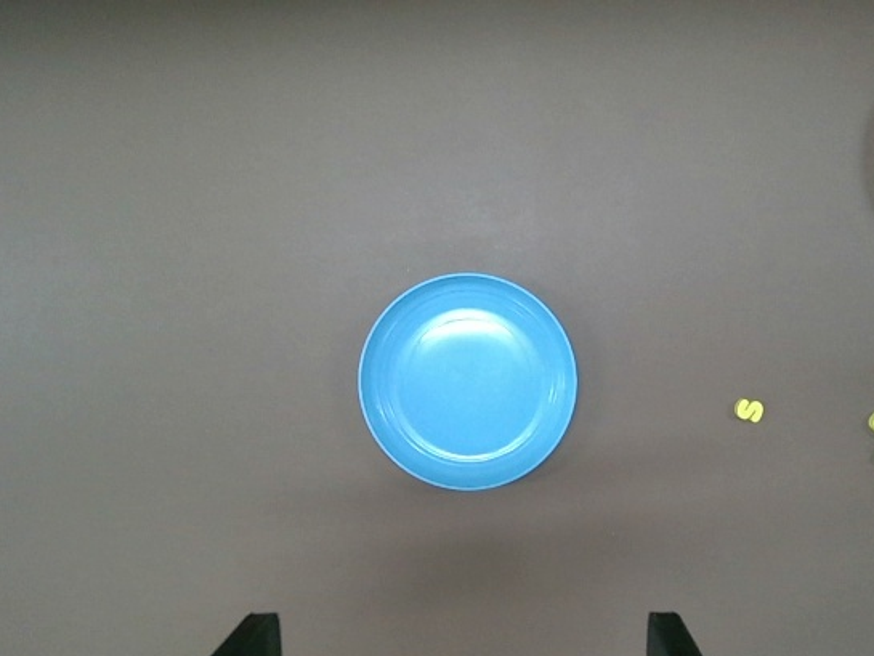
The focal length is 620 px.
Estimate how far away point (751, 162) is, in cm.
57.2
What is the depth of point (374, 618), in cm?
60.9
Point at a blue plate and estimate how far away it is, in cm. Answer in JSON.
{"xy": [465, 372], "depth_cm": 58.3}
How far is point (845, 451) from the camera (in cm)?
59.9
